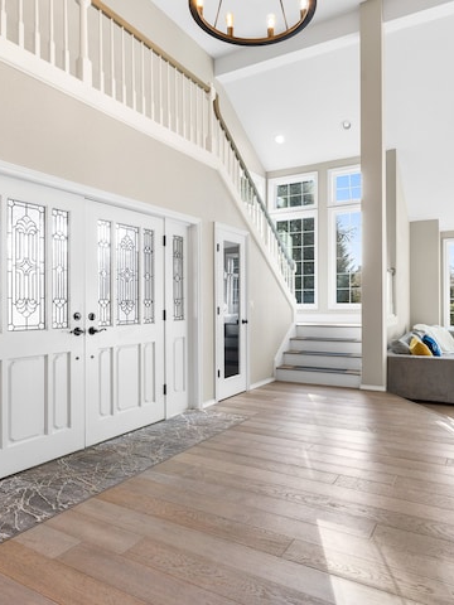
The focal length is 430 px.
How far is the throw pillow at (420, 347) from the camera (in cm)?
571.9
